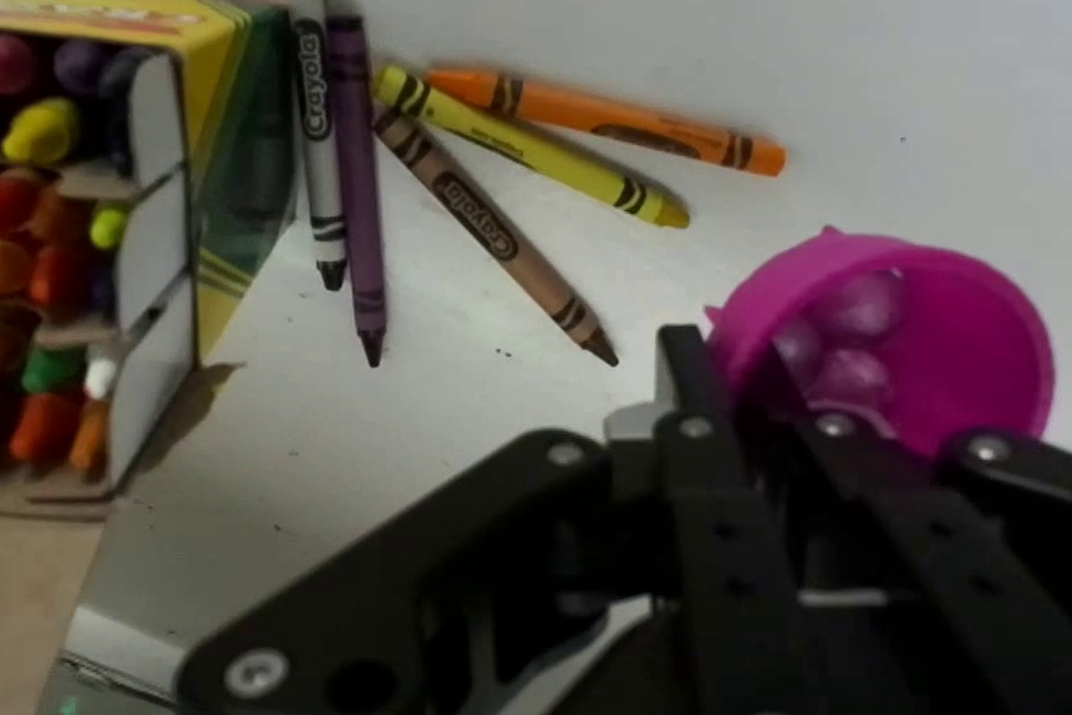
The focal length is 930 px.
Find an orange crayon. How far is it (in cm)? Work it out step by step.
Pixel: (619, 121)
Edge pixels: (422, 74), (786, 159)
Apparent span = sqrt((786 - 422)**2 + (159 - 74)**2) = 374 px
True span ~ 9.4 cm
Distance from the camera = focal length * true span / apparent span = 930 * 9.4 / 374 = 23.4 cm
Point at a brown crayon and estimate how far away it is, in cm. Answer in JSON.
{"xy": [494, 227], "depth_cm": 24.1}
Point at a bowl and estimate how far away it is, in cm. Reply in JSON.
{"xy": [982, 350], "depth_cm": 16.5}
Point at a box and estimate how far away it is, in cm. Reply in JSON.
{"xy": [237, 145], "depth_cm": 17.9}
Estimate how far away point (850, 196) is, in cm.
24.9
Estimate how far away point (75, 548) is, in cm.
12.2
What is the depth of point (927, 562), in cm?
9.2
